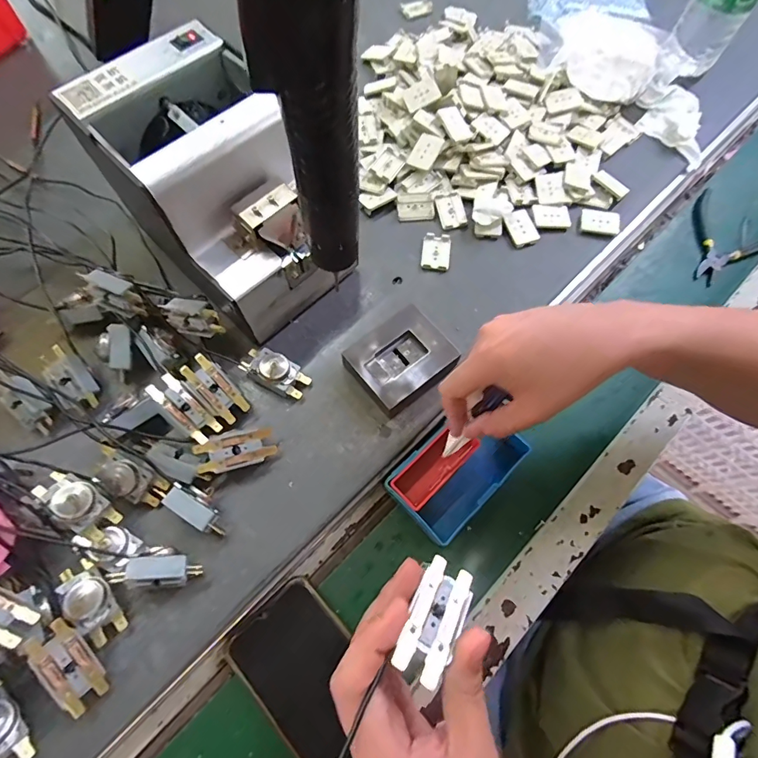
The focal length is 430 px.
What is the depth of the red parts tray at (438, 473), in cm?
36.5
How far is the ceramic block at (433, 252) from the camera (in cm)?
43.3
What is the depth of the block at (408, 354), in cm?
37.5
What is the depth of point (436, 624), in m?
0.213
